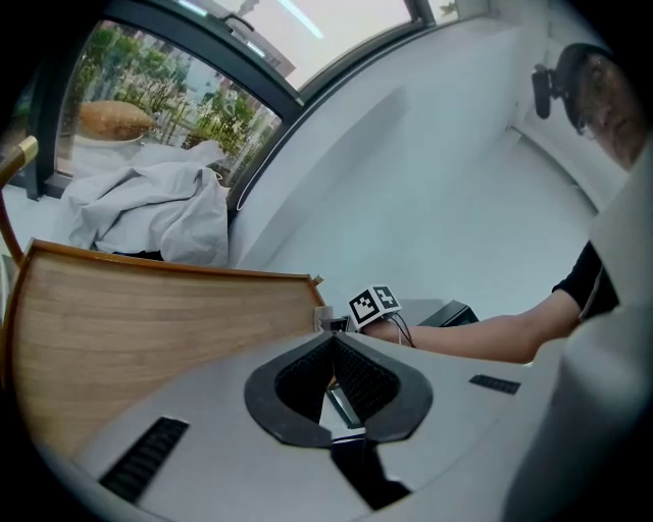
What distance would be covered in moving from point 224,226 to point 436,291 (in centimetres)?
127.3

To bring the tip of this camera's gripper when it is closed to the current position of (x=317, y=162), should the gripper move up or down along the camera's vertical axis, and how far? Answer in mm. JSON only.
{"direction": "up", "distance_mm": 320}

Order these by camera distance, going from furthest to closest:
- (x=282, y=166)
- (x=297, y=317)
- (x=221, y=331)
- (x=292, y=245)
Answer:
(x=292, y=245) > (x=282, y=166) > (x=297, y=317) > (x=221, y=331)

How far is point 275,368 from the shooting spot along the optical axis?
6.0 cm

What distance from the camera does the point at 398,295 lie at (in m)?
1.142

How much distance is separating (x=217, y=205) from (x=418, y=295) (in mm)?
1279

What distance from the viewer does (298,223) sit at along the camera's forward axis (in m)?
0.535

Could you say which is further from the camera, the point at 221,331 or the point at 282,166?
the point at 282,166

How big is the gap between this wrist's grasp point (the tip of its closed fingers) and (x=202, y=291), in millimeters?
263

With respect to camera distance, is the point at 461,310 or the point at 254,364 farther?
the point at 461,310

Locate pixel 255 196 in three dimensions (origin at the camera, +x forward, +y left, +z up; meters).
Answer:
(0.523, 0.274, 0.236)

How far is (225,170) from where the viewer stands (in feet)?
2.124

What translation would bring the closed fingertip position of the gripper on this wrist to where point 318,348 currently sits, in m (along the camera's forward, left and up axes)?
(-0.024, 0.014, -0.001)

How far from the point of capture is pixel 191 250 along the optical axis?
331 mm

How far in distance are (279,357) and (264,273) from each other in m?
0.322

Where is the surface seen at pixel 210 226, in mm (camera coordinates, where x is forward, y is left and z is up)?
(365, 329, 90)

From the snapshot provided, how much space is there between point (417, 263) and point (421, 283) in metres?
0.156

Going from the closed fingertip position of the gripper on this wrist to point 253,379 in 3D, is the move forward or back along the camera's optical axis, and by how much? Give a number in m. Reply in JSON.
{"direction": "back", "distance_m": 0.058}

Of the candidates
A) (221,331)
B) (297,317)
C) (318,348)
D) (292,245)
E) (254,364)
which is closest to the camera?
(254,364)

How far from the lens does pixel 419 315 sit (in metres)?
1.047

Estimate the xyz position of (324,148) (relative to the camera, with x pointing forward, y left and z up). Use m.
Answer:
(0.373, 0.010, 0.307)

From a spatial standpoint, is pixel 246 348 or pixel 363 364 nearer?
pixel 363 364

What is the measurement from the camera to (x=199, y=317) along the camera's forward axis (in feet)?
0.657

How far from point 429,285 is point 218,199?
1288 mm

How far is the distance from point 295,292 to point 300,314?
68mm

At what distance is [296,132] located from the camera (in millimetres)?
456

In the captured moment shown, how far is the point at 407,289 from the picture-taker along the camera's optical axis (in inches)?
43.32
